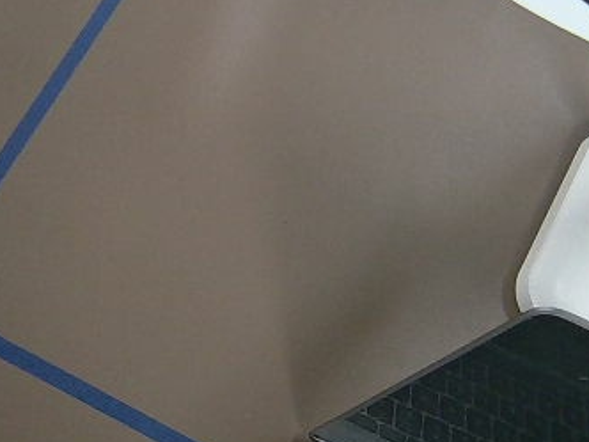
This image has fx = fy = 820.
Any idea how far the point at x=7, y=27 is from the point at x=499, y=226 (cm)? Leave out the unit. -> 34.5
Distance of the point at x=407, y=32 from the lens (cm)? Leave out the unit. -> 59.2
how far the point at x=183, y=371 from the point at x=84, y=173
Use cm. Leave out the unit. -> 13.1
How far back from the lens is the point at x=7, y=27 (cm)? Leave out the unit. -> 49.0
Estimate, in the real 3D scene, the distance from the point at x=334, y=402 to the point at x=488, y=197. Use cm. Leave out the unit. -> 18.2
i need the depth for the point at x=488, y=197
Use cm. Leave out the unit. -> 57.3
